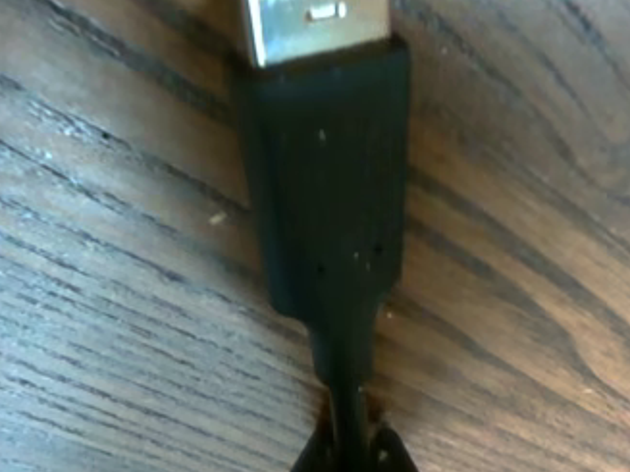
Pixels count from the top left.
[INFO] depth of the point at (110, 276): 2.9 inches
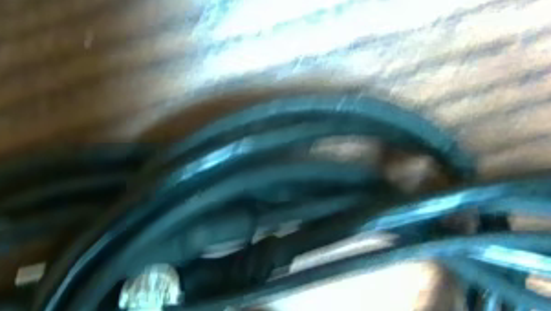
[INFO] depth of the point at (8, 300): 4.1 inches
